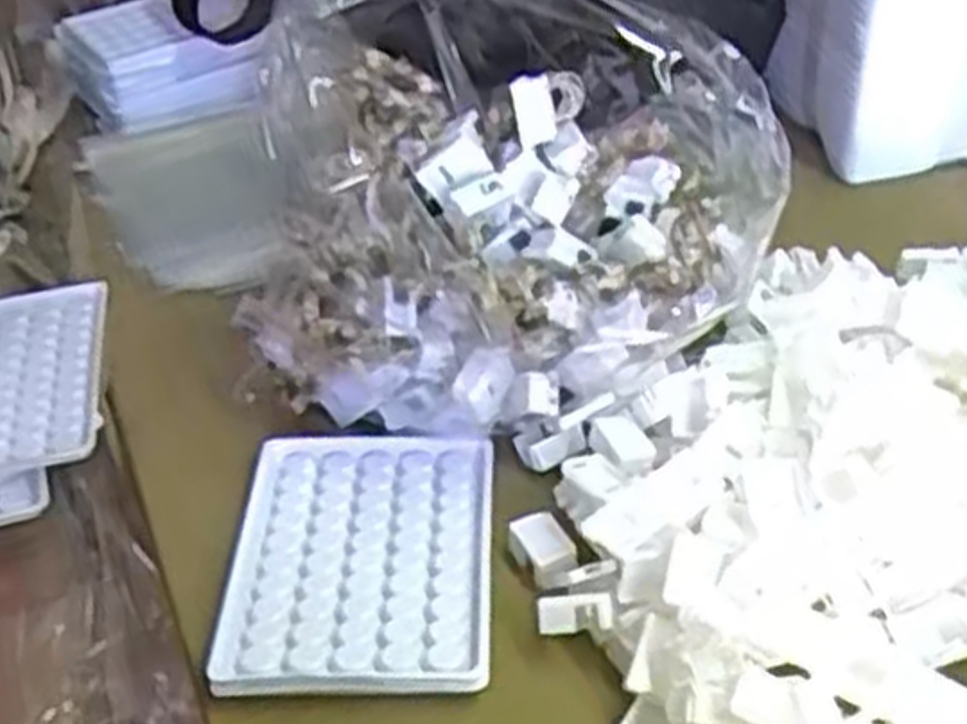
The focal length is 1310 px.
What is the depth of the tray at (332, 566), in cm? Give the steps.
Edges: (227, 571), (491, 569)
Physical size ≈ 9.9 cm
Size in the image = √((491 − 227)² + (571 − 569)²) = 264 px
Depth = focal length × physical size / size in the image = 1310 × 9.9 / 264 = 49.1 cm
